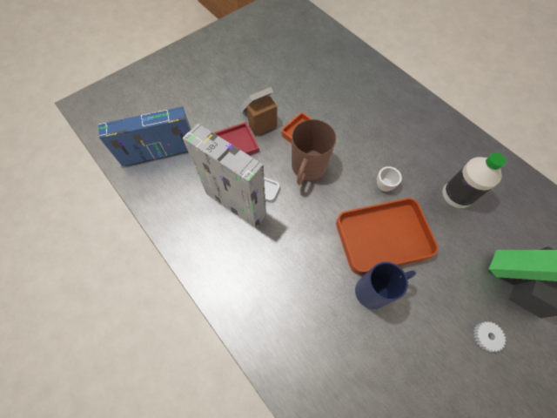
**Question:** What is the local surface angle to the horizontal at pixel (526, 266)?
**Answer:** Approximately 62 deg.

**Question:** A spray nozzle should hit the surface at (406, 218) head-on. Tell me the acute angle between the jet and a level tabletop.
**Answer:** Approximately 90 deg.

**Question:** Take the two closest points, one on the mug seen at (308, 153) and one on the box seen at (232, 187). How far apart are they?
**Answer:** Approximately 8.4cm.

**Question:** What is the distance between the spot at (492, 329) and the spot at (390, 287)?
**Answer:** Approximately 20.0cm.

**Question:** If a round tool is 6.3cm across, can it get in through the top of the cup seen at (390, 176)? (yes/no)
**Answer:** No.

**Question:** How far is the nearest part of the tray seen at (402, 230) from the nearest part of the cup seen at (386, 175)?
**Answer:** Approximately 2.9cm.

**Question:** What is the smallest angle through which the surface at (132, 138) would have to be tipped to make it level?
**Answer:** Approximately 90 deg.

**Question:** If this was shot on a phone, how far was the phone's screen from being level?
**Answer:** Approximately 25 deg.

